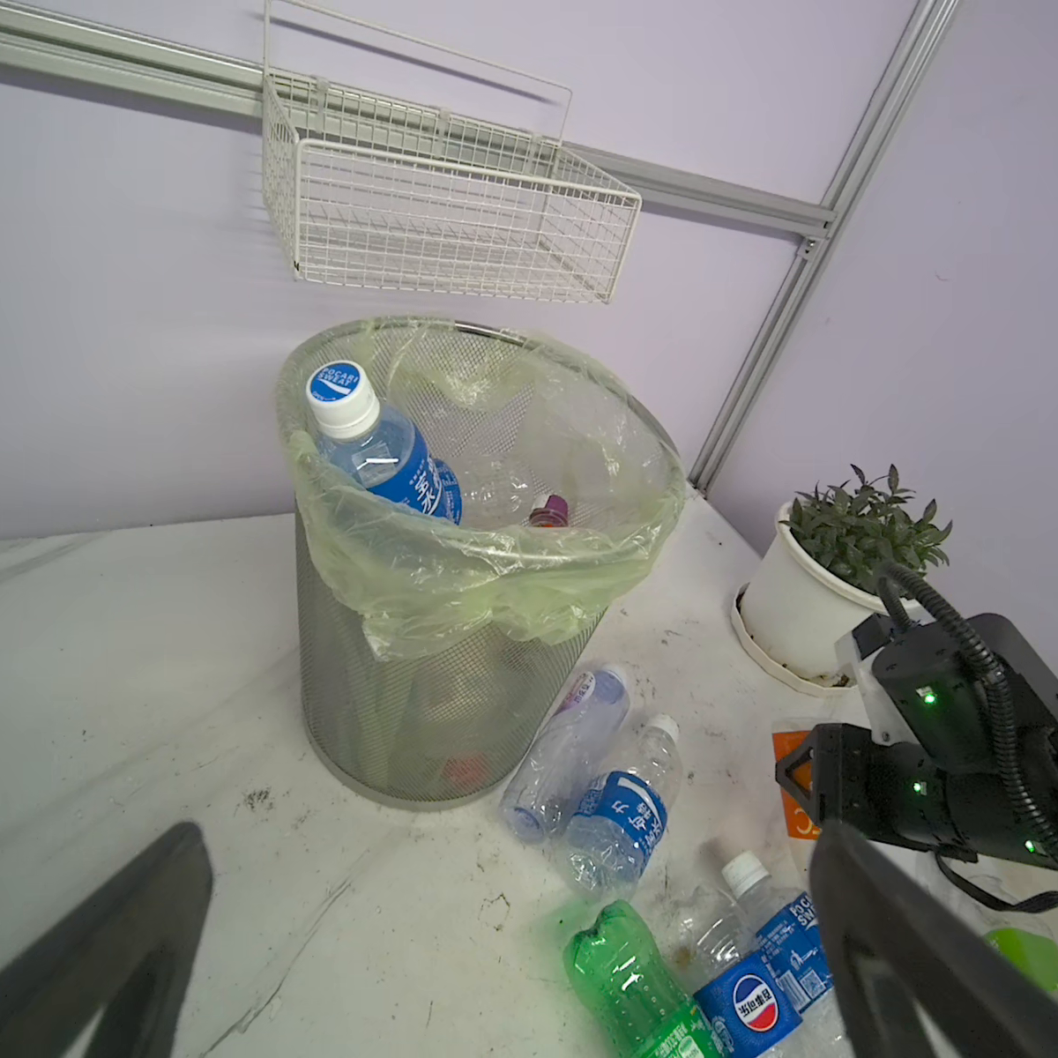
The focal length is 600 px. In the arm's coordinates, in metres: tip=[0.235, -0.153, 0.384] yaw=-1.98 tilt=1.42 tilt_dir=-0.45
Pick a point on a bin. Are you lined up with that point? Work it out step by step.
Bin: at (463, 697)
Spot straight below the gripper: below the picture
Offset right in the picture ≈ 0.026 m
Offset up in the picture ≈ 0.198 m
Picture right, in the arm's axes = (cos(yaw), sin(yaw)) = (cos(-1.98), sin(-1.98)) = (-0.398, -0.917)
Picture up, in the arm's axes = (-sin(yaw), cos(yaw)) = (0.917, -0.398)
Move = offset right × picture right + offset up × picture up = 0.026 × (-0.398, -0.917) + 0.198 × (0.917, -0.398) = (0.171, -0.103) m
New position = tip + move = (0.235, -0.153) + (0.171, -0.103) = (0.406, -0.256) m
Length of the move = √(0.171² + (-0.103)²) = 0.200 m
Lined up (within 0.02 m)? 0.200 ≥ 0.02, so no
